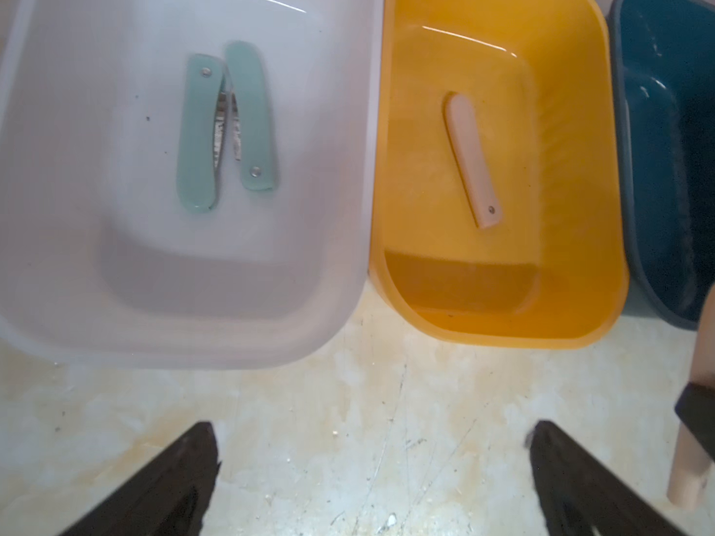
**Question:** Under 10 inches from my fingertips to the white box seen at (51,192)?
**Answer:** yes

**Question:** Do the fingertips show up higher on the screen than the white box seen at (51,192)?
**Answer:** no

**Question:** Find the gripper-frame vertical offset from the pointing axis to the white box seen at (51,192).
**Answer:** 1.7 inches up

